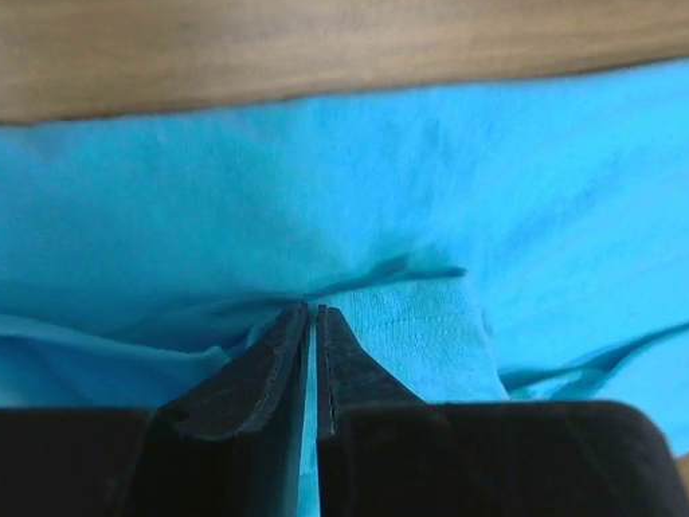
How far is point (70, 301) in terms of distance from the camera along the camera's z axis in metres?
0.129

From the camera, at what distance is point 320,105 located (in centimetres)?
14.3

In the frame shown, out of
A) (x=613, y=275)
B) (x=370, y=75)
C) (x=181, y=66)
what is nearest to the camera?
(x=181, y=66)

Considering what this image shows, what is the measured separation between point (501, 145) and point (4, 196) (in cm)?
14.2

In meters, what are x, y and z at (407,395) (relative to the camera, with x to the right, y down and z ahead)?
(0.010, 0.022, 0.086)

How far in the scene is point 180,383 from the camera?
5.79 inches

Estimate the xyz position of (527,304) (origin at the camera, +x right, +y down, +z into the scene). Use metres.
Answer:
(0.072, 0.018, 0.210)

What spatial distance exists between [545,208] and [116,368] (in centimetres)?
15.3

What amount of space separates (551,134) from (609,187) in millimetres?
40

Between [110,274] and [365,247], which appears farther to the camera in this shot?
[365,247]

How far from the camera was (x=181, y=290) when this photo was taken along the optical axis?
0.460ft

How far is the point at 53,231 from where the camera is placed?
12.0cm

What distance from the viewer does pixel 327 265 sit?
6.24 inches

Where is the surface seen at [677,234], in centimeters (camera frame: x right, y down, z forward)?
(15.0, -1.1, 23.8)

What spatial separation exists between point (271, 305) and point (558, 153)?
0.372 ft

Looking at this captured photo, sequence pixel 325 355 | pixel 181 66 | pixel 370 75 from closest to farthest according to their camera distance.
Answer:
pixel 325 355 → pixel 181 66 → pixel 370 75

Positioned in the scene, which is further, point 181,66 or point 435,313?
point 435,313

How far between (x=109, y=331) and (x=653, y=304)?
0.790 feet

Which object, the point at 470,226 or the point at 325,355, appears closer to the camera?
the point at 325,355

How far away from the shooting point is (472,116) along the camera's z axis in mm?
165

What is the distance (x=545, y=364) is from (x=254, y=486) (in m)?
0.207

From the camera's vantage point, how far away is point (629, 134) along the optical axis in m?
0.199

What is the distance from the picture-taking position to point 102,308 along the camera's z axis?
0.133 metres
